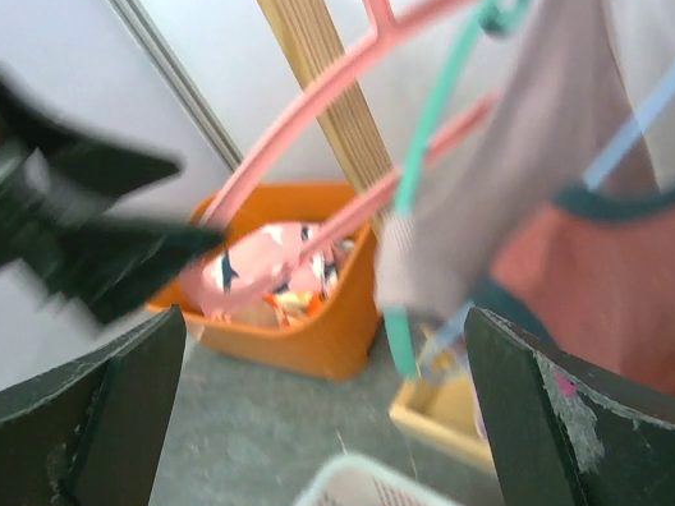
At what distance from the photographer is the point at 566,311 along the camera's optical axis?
0.831ft

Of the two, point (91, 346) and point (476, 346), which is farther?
point (91, 346)

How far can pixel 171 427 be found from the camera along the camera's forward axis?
806 mm

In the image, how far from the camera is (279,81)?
2.583 feet

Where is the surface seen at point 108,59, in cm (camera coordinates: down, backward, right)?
(-31.3, -79.7, -37.1)

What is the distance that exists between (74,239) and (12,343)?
2.063 ft

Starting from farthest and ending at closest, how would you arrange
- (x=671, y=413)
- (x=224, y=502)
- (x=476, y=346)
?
(x=224, y=502), (x=476, y=346), (x=671, y=413)

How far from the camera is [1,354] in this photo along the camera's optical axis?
0.725m

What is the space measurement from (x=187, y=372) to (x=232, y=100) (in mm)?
488

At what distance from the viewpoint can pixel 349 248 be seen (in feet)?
2.716

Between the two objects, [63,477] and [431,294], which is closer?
[63,477]

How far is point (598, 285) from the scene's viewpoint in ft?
0.847

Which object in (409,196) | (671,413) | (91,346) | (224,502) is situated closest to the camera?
(671,413)

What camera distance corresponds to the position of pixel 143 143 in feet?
2.839

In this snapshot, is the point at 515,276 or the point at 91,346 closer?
the point at 515,276

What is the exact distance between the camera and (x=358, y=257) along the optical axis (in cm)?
65.6

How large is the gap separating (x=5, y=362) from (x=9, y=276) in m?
0.129

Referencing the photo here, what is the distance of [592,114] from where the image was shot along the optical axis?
334 mm

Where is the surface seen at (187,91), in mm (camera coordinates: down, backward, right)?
(-290, -889, -269)

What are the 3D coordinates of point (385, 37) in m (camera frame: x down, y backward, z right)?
(-0.143, -0.331, 0.032)

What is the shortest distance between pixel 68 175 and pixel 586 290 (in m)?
0.308

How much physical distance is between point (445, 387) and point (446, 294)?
0.448 metres

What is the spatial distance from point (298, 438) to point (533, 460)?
641 millimetres
